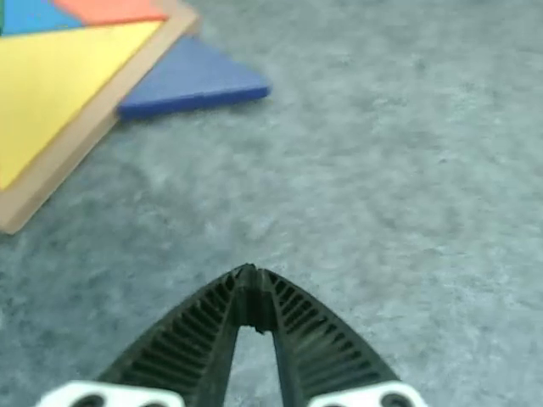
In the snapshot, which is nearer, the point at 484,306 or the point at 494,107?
the point at 484,306

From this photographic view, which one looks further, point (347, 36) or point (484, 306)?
point (347, 36)

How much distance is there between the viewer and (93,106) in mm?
158

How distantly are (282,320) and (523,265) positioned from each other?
0.131 metres

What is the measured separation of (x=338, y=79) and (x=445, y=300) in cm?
11.3

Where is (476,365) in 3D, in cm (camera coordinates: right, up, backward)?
(7.9, -6.5, -15.6)

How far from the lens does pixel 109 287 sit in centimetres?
14.5

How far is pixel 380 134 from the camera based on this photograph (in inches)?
7.16

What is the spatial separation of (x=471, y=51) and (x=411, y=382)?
169 mm

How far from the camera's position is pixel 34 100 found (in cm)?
15.4

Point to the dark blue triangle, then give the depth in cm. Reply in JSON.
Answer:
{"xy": [191, 80], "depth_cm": 17.0}

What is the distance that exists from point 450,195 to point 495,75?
77 mm

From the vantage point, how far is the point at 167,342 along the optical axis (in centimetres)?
8.9

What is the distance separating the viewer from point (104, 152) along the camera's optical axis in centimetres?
16.1

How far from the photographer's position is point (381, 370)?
3.23 inches

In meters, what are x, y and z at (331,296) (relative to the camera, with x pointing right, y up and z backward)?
(0.021, -0.038, -0.156)

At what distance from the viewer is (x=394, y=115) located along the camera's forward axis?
0.186 m

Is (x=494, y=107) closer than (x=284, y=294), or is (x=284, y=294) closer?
(x=284, y=294)
